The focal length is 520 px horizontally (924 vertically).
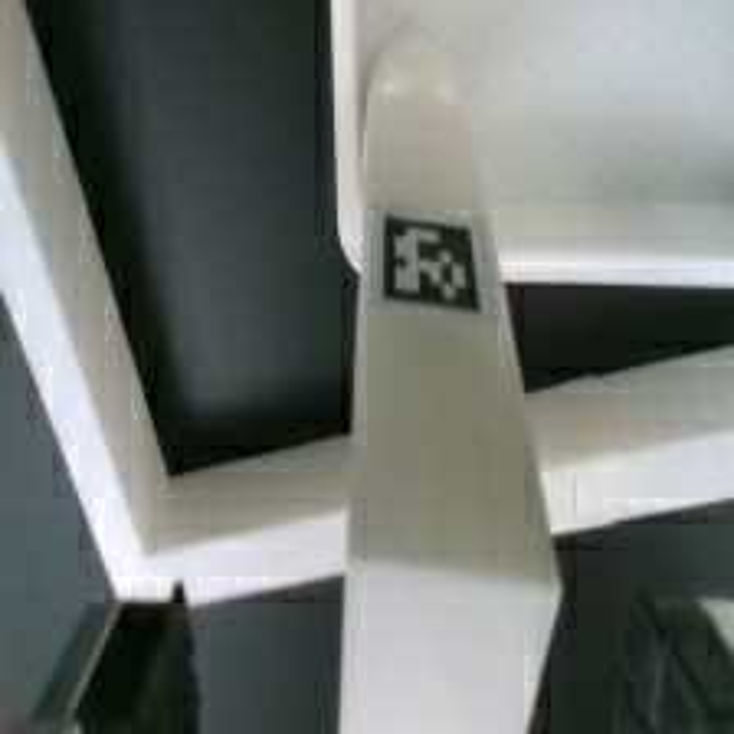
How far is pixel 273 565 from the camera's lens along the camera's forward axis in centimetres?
23.2

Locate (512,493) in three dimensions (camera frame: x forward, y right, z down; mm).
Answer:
(82, 22, 12)

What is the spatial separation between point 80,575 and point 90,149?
0.144m

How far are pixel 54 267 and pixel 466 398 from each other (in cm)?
17.0

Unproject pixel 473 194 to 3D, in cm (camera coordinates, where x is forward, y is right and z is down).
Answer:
(12.9, 2.5, -2.3)

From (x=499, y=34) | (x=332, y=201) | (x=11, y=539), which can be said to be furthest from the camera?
(x=11, y=539)

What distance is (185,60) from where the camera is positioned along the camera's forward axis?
19.4cm

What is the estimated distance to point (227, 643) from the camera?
0.969 feet

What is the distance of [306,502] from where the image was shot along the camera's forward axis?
230 mm

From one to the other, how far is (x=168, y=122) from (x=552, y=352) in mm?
168

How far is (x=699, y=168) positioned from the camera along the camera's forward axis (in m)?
0.195

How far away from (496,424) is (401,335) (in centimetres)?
2.1

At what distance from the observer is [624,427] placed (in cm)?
21.2

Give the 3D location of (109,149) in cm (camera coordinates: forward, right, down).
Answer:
(20.6, -10.4, -4.7)

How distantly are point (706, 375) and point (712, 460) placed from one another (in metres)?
0.024

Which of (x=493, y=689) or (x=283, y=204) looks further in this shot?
(x=283, y=204)

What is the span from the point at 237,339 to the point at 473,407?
16.1cm

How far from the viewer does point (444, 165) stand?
13.5 centimetres

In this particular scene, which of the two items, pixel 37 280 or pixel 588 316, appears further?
pixel 588 316

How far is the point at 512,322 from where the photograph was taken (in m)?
0.223

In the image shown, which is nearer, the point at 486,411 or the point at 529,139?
the point at 486,411

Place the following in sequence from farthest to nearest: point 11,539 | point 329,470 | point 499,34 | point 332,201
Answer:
point 11,539
point 329,470
point 332,201
point 499,34

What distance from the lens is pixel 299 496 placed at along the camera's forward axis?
0.233m
